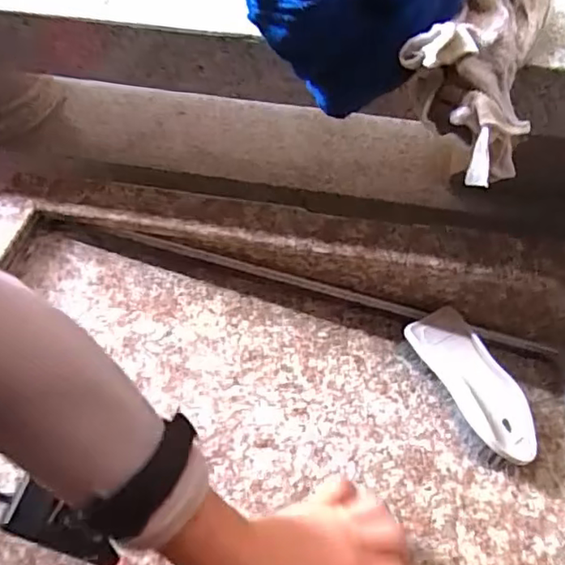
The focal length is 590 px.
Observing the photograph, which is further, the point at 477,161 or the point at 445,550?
the point at 445,550

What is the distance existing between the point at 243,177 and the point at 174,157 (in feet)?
0.272

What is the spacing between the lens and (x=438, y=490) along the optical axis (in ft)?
1.534

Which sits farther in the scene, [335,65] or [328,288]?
[328,288]

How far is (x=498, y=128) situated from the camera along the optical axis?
29.9 cm

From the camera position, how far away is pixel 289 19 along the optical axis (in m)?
0.291

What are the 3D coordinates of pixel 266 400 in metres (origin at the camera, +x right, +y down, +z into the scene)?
(-0.011, 0.094, 0.493)

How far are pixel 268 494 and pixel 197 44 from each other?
0.326m

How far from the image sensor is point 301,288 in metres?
0.547

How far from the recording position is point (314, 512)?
1.332 ft

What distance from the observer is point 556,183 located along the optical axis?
18.28 inches

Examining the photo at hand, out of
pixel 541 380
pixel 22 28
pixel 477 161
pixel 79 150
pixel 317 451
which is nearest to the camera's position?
pixel 477 161

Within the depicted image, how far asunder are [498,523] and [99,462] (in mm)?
312

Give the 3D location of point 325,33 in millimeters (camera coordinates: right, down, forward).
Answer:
(23, -130, 296)

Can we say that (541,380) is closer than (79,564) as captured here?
No

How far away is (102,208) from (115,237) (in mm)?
38

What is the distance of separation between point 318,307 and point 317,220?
3.51 inches

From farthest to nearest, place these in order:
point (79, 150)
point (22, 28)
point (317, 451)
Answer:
point (79, 150)
point (317, 451)
point (22, 28)

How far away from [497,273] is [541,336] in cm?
12.0

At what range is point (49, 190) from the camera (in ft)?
1.785

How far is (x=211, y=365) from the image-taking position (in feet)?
1.655

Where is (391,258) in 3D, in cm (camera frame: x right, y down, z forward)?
(8.9, -2.0, 46.7)

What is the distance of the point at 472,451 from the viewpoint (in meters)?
0.481
